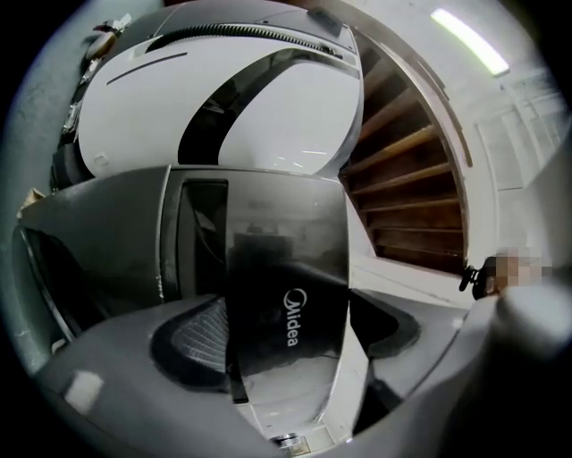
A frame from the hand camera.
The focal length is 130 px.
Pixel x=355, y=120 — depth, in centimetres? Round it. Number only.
27

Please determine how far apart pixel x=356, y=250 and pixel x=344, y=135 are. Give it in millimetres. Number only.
1778

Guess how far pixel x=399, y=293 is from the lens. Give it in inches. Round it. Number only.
56

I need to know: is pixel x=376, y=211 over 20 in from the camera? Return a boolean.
true

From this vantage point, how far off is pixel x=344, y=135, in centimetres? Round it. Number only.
29

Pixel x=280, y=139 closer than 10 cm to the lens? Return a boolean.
false

